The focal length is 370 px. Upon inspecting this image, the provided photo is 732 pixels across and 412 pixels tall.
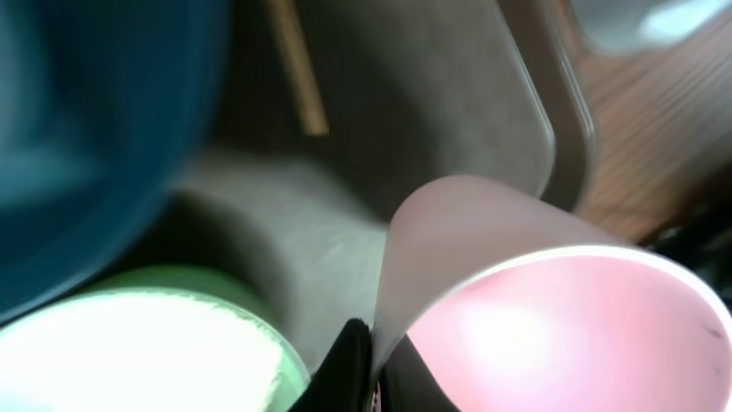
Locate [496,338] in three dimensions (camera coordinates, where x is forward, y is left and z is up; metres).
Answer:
(0.136, -0.047, -0.048)

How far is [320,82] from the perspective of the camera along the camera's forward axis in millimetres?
159

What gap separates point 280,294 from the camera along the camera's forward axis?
18.2 centimetres

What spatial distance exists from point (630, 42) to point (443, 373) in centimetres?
19.1

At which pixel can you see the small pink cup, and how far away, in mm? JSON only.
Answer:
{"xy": [561, 333], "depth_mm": 126}

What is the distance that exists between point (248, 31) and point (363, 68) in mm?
49

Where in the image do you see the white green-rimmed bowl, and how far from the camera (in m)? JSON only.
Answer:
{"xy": [138, 355], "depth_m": 0.159}

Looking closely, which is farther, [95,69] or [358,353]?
[95,69]

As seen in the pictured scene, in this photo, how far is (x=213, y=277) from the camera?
0.528 ft

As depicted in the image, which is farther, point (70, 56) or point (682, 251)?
point (682, 251)

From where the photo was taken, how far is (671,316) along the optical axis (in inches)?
3.73

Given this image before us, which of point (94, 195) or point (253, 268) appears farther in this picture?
point (253, 268)

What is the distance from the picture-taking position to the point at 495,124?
7.35 inches

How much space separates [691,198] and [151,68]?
1.022 feet

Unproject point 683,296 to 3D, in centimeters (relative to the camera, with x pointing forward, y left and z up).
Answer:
(8.8, -7.6, -2.2)

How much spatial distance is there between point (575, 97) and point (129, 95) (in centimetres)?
20.6

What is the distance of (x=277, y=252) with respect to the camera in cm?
17.5

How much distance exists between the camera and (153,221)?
0.158 meters

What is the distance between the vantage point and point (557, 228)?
0.082 metres
